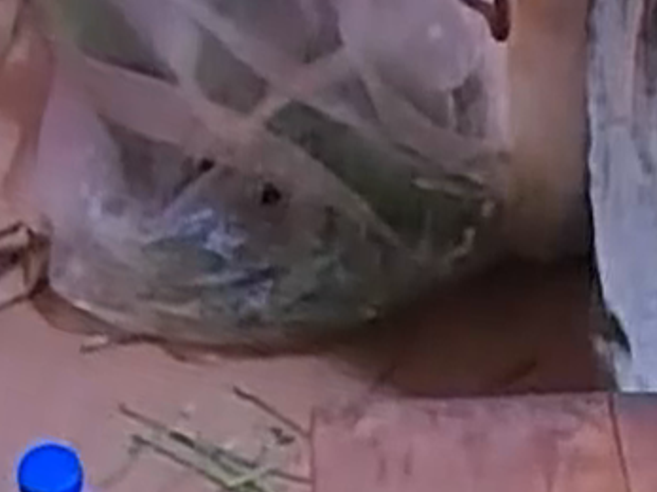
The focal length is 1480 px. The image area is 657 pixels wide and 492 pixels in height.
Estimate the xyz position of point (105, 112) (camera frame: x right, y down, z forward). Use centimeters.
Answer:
(-18.3, -10.9, 120.1)

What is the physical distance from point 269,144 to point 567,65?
0.24 metres

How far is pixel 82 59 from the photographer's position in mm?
1206

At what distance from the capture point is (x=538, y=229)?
1093 millimetres

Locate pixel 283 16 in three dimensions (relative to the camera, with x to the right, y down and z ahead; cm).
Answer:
(-3.2, -16.1, 103.9)

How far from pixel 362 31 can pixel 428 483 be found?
61.7 centimetres

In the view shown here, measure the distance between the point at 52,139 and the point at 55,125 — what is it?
19 mm

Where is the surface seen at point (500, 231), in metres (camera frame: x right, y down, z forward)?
(0.131, -0.011, 1.130)

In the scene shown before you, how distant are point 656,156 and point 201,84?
343mm

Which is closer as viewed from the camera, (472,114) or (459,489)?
(459,489)

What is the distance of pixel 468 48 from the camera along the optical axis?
105.7 centimetres

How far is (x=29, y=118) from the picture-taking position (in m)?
1.21

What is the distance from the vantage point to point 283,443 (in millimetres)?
1028

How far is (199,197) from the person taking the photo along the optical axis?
1.07 metres

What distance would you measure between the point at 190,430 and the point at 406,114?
0.884ft

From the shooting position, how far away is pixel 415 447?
1.901 ft

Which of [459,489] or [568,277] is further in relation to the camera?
[568,277]

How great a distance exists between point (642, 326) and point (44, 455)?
0.47 metres

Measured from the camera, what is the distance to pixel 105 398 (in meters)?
1.06

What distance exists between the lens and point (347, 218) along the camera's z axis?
105.4 centimetres
